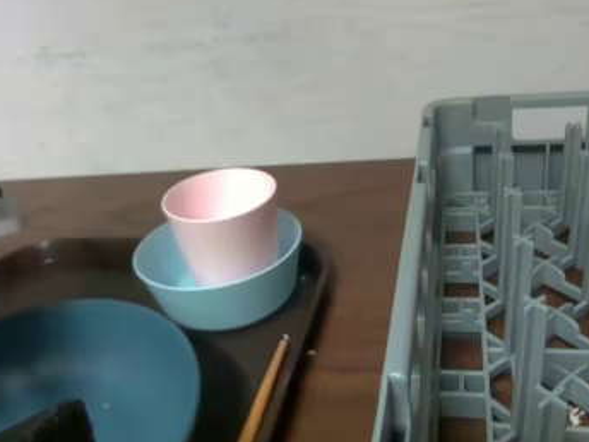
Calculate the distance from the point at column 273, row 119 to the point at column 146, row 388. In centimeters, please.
37.1 centimeters

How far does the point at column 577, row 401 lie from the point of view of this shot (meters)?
0.266 meters

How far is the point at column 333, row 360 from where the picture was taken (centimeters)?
34.8 centimeters

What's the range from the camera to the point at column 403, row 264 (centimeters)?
25.2 centimeters

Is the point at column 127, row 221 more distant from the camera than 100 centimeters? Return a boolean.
false

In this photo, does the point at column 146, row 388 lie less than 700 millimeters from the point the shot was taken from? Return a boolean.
true

